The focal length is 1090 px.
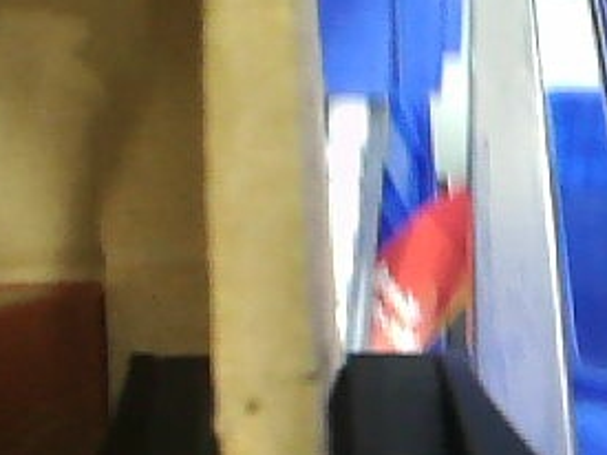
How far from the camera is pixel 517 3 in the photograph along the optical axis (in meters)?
0.66

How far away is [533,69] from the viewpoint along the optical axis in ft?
2.07

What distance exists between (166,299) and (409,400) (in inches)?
6.38

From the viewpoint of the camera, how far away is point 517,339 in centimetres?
50.5

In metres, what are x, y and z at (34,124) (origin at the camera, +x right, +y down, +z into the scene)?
(-0.064, -0.024, 0.255)

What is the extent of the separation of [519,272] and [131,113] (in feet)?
1.03

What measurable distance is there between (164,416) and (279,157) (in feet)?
0.10

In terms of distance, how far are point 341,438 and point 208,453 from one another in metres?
0.01

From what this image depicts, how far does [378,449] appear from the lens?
0.09 metres

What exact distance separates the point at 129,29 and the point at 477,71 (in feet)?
1.32

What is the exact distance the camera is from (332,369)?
84 millimetres

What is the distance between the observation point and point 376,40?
603 millimetres

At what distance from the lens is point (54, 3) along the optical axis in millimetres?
253

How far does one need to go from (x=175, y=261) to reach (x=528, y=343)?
284 millimetres

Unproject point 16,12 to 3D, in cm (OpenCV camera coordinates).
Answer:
(-6.8, -5.1, 25.3)

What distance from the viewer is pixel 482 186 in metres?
0.57

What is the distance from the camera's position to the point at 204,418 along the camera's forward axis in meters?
0.10

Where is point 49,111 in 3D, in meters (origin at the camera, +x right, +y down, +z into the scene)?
(-0.060, -0.027, 0.254)
